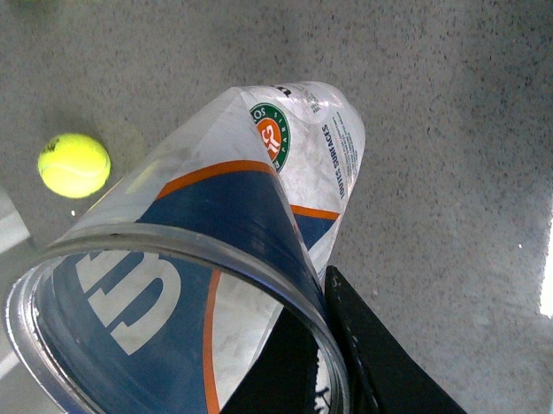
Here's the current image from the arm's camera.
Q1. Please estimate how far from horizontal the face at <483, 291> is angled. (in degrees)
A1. Approximately 0°

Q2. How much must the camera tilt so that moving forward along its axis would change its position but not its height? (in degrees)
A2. Approximately 60°

